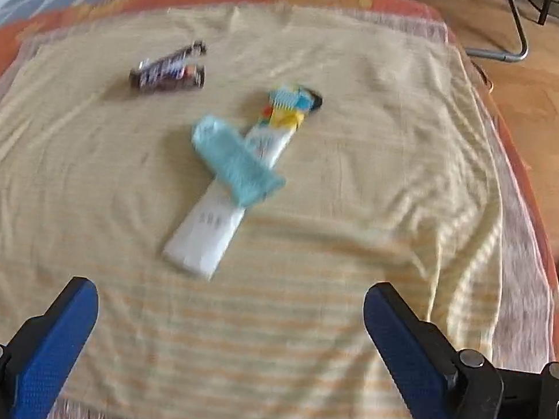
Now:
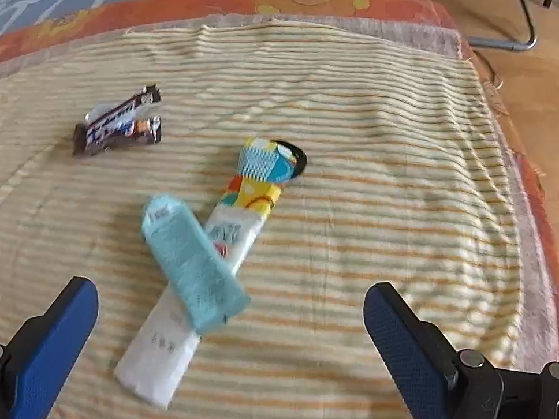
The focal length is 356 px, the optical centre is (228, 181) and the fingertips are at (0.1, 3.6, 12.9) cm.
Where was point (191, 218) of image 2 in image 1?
[234, 131]
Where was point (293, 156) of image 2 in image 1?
[311, 97]
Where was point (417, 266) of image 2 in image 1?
[412, 179]
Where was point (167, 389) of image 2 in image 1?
[212, 258]
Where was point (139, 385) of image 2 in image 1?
[187, 256]
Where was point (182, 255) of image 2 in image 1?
[227, 155]
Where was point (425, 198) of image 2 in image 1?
[415, 132]
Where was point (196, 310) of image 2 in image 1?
[240, 191]
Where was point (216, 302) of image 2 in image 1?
[257, 185]
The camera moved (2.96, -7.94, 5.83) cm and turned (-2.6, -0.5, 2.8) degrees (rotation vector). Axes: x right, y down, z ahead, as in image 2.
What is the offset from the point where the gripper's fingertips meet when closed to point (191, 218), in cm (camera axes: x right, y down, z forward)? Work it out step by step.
Same point in image 1: (234, 131)
Lens distortion: small
Corrected for the turn = (234, 131) rotated by (2.6, 0.5, -2.8) degrees = (234, 114)
Disparity in y = 114 - 218 = -104 px
Pixels from centre = 114 - 181 = -67 px
Depth = (focal length × move down - pixels from centre × move ahead) / disparity = (356 × (-7.94) - (-67) × 5.83) / (-104) = (-2826.64 - (-390.61)) / (-104) = -2436.03 / (-104) = 23.4 cm
Right of the camera = (x - centre x) × depth / focal length = (191 - 228) × 23.4 / 356 = -2.4 cm
Down from the camera = (y - centre y) × depth / focal length = (218 - 181) × 23.4 / 356 = 2.4 cm
Offset = (right, down, depth) - fingertips = (-2.4, 2.4, 23.4) - (0.1, 3.6, 12.9) = (-2.5, -1.2, 10.5) cm
If I closed now, would that point be between the fingertips? no
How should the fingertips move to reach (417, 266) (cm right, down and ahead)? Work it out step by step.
Same point in image 1: (412, 179)
Lens distortion: too large to triangulate
Depth ≈ 20.8 cm
Right of the camera ≈ 12.5 cm
Down from the camera ≈ 5.7 cm
Offset = (right, down, depth) - fingertips = (12.5, 5.7, 20.8) - (0.1, 3.6, 12.9) = (12.4, 2.1, 7.9) cm
If I closed now, would that point be between the fingertips? no
